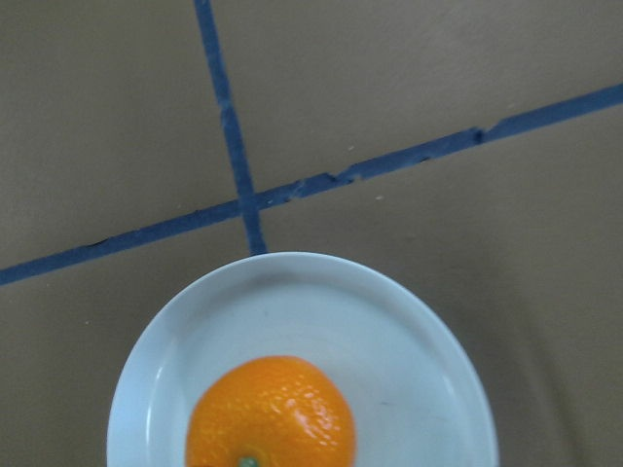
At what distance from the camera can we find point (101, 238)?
268 millimetres

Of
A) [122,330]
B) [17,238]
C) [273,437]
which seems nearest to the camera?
[273,437]

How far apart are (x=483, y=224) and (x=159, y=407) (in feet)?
0.640

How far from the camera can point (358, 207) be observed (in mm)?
240

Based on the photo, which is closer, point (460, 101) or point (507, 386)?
point (507, 386)

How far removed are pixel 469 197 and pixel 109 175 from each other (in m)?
0.209

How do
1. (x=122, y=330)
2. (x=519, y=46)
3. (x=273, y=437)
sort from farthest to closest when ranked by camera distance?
(x=122, y=330) > (x=519, y=46) > (x=273, y=437)

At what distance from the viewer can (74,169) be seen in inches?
10.97

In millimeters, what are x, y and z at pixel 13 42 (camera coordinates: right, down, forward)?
(-202, -128, 302)

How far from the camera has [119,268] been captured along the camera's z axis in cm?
26.3

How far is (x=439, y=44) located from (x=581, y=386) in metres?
0.186

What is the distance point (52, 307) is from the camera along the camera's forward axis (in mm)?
269

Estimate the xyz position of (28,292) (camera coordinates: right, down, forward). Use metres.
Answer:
(-0.173, 0.037, 0.273)

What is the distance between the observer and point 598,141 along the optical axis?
0.221 metres

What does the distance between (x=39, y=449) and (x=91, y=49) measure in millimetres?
245

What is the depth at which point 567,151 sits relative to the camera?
22.4 centimetres

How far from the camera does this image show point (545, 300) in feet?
0.708

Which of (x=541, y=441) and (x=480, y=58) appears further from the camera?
(x=480, y=58)

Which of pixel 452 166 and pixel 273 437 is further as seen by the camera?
pixel 452 166

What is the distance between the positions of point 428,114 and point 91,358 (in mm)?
233

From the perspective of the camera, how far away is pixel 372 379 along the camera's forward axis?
0.223m

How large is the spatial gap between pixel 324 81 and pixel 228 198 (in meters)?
0.086

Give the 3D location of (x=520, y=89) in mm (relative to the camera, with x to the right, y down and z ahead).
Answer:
(107, -73, 232)
